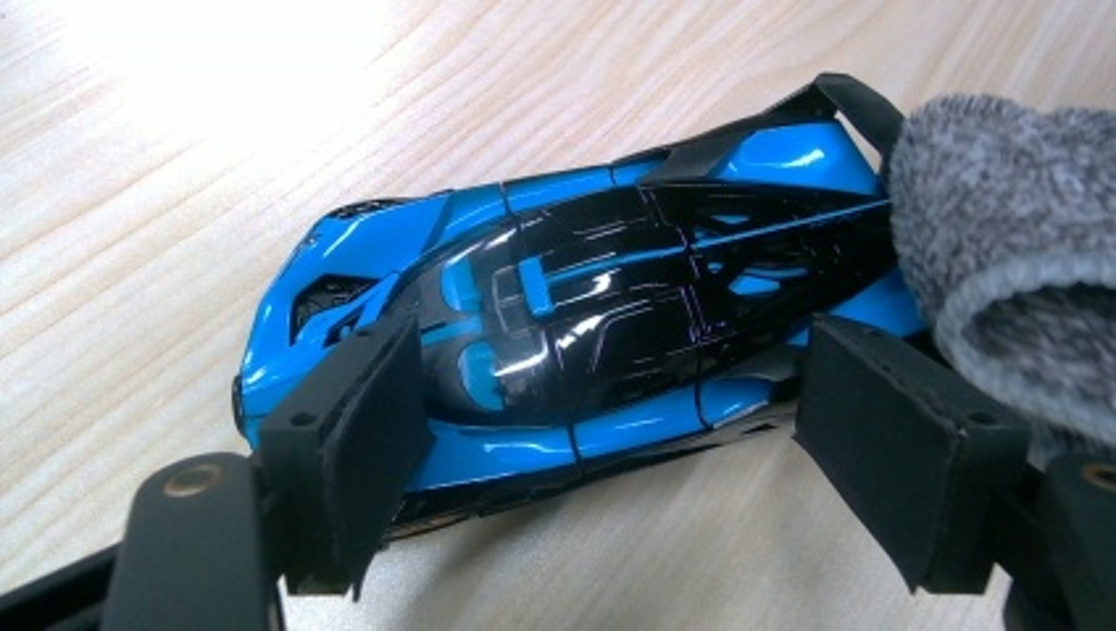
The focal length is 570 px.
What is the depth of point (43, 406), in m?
0.13
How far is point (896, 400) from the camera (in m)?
0.07
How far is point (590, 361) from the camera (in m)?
0.11
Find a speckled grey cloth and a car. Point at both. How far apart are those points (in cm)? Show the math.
Speckled grey cloth: at (1001, 166), depth ≈ 10.3 cm
Car: at (614, 285), depth ≈ 11.0 cm
Gap across the image ≈ 7.3 cm
Depth gap = 11.0 - 10.3 = 0.7 cm
Total distance = √(gap across the image² + depth gap²) = √(7.3² + 0.7²) = 7.3 cm
